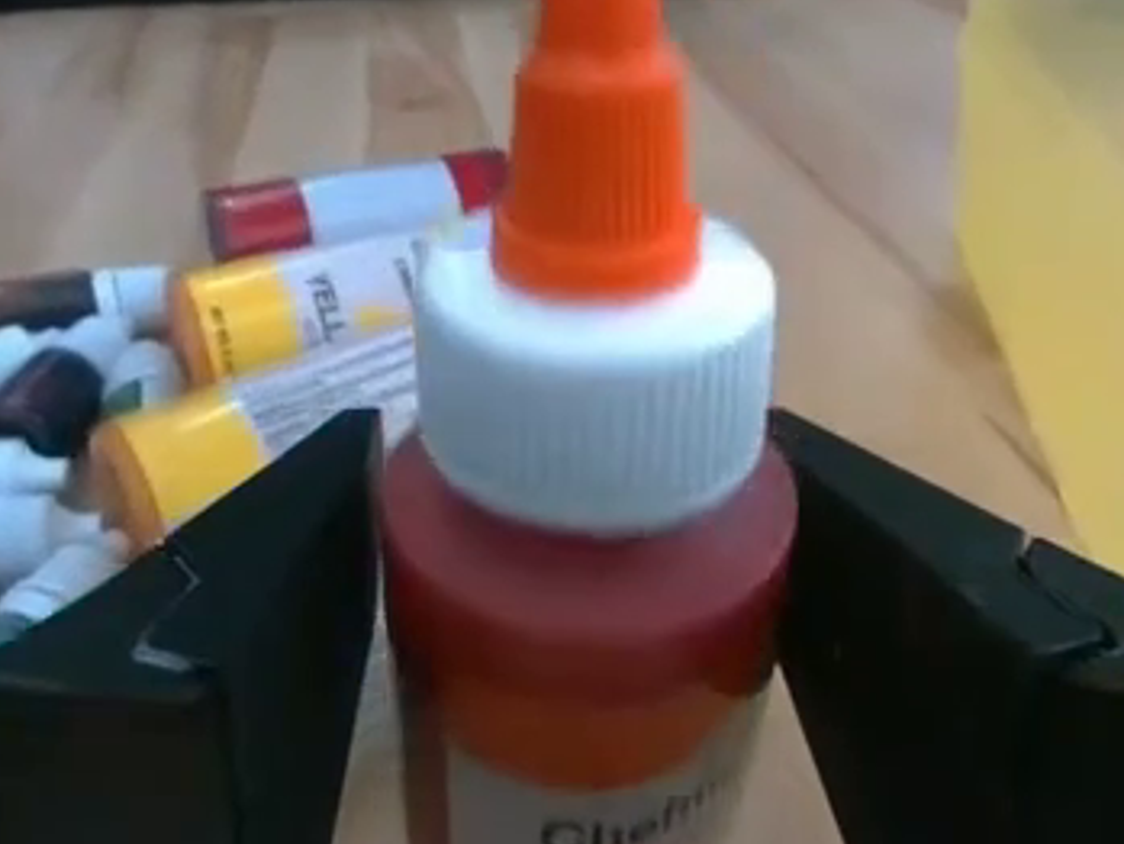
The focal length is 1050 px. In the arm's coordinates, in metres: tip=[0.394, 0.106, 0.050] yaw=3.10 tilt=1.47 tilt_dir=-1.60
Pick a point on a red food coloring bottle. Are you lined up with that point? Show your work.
Red food coloring bottle: pixel (584, 455)
Going straight down, the gripper lands at: (594, 839)
Gap right in the image ≈ -0.002 m
Gap up in the image ≈ -0.029 m (as if seen from straight overhead; perspective puts the point's pixel above the landing spot)
Image right, in the arm's axes = (cos(yaw), sin(yaw)) = (cos(3.10), sin(3.10)) = (-0.999, 0.042)
Image up, in the arm's axes = (-sin(yaw), cos(yaw)) = (-0.042, -0.999)
Move = gap right · image right + gap up · image up = -0.002 · (-0.999, 0.042) + (-0.029) · (-0.042, -0.999) = (0.003, 0.029) m
Target = tip + move = (0.394, 0.106) + (0.003, 0.029) = (0.397, 0.135) m
Length of the move = √(0.003² + 0.029²) = 0.029 m
Lined up (within 0.02 m)? 0.029 ≥ 0.02, so no
